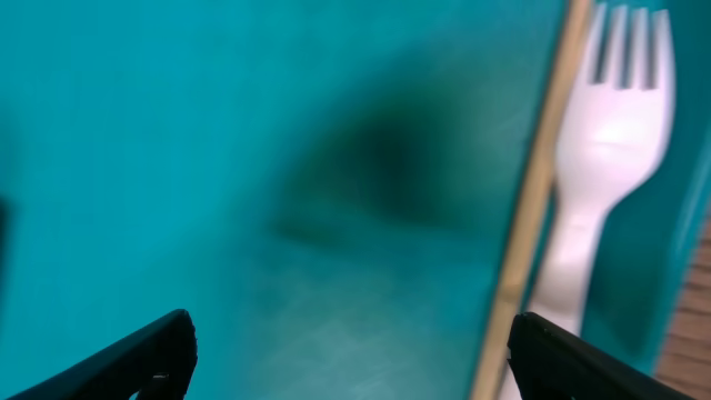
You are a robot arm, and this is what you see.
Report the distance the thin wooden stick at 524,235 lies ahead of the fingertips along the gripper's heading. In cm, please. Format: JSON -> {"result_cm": 2.6}
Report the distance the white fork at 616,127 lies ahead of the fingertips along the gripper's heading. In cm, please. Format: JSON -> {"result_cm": 2.7}
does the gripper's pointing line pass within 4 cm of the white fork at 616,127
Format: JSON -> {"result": false}
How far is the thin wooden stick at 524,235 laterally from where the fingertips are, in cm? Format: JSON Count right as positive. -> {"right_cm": 5.4}
